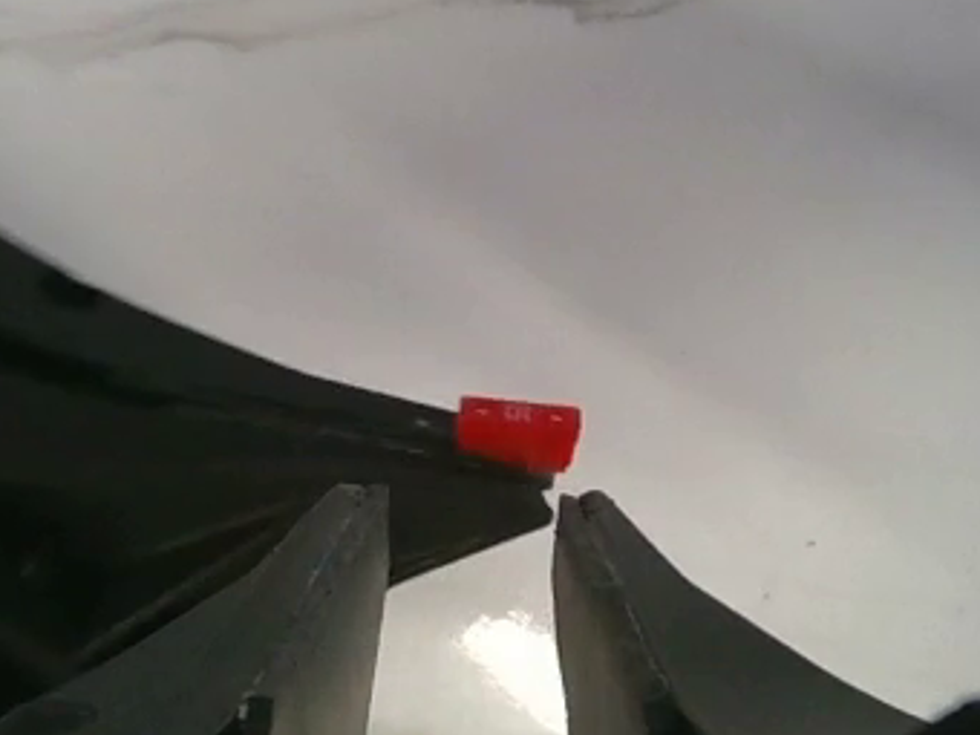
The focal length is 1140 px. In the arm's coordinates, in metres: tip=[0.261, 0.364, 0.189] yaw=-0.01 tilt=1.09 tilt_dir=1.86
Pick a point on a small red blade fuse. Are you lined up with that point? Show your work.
Small red blade fuse: at (497, 428)
Where the gripper would land if it went straight down: (797, 520)
Error right in the picture ≈ -0.005 m
Error up in the picture ≈ 0.013 m
Picture right, in the arm's axes = (cos(yaw), sin(yaw)) = (cos(-0.01), sin(-0.01)) = (1.000, -0.010)
Picture up, in the arm's axes = (-sin(yaw), cos(yaw)) = (0.010, 1.000)
Move = error right × picture right + error up × picture up = -0.005 × (1.000, -0.010) + 0.013 × (0.010, 1.000) = (-0.005, 0.013) m
Target = tip + move = (0.261, 0.364) + (-0.005, 0.013) = (0.256, 0.377) m
Distance to move = √((-0.005)² + 0.013²) = 0.014 m
Lined up (within 0.02 m)? 0.014 < 0.02, so yes
